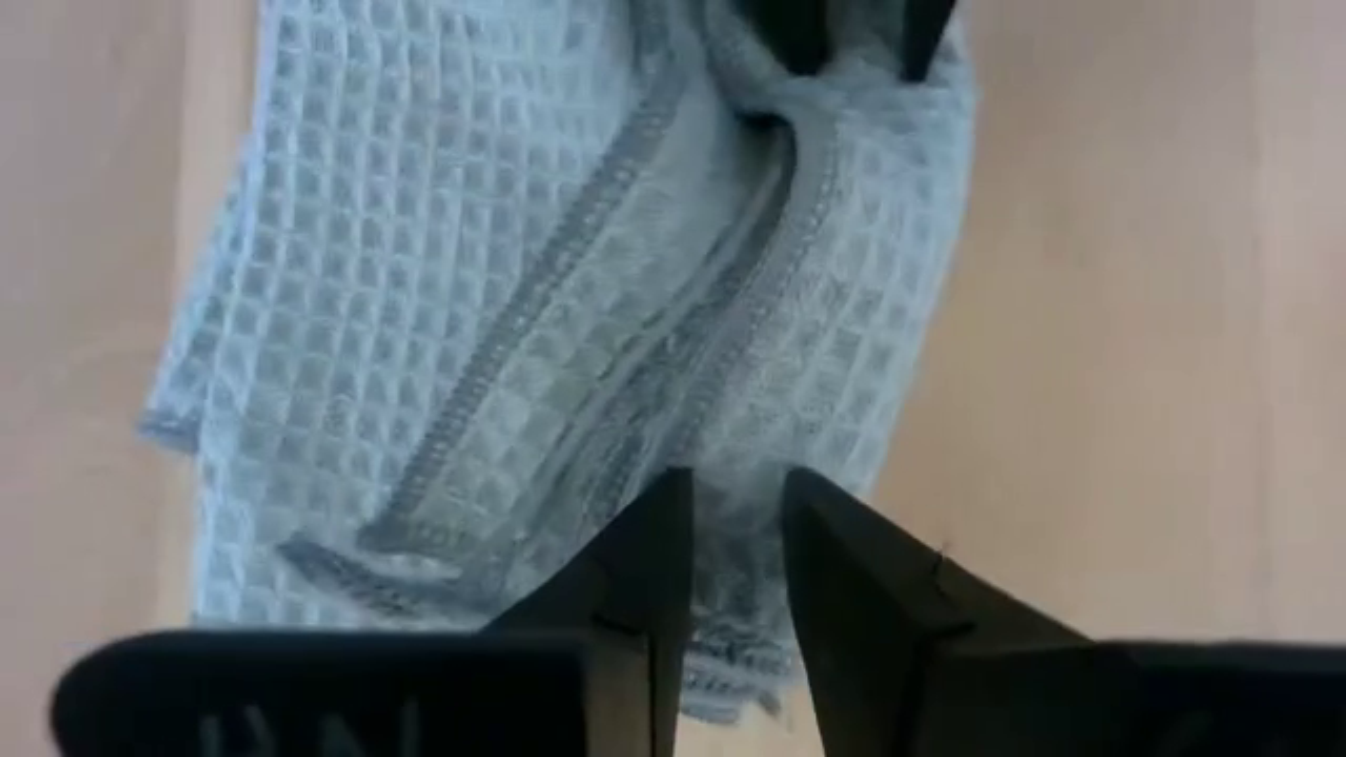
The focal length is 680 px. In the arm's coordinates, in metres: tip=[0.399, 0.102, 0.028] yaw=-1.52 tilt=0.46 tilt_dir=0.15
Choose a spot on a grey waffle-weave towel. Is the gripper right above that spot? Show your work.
Grey waffle-weave towel: at (568, 280)
Spot straight below the gripper: (741, 504)
Offset right in the image ≈ -0.030 m
Offset up in the image ≈ 0.040 m
Image right, in the arm's axes = (cos(yaw), sin(yaw)) = (cos(-1.52), sin(-1.52)) = (0.051, -0.999)
Image up, in the arm's axes = (-sin(yaw), cos(yaw)) = (0.999, 0.051)
Move = offset right × image right + offset up × image up = -0.030 × (0.051, -0.999) + 0.040 × (0.999, 0.051) = (0.038, 0.032) m
Target = tip + move = (0.399, 0.102) + (0.038, 0.032) = (0.437, 0.134) m
Distance to move = √(0.038² + 0.032²) = 0.050 m
Lined up (within 0.02 m)? 0.050 ≥ 0.02, so no
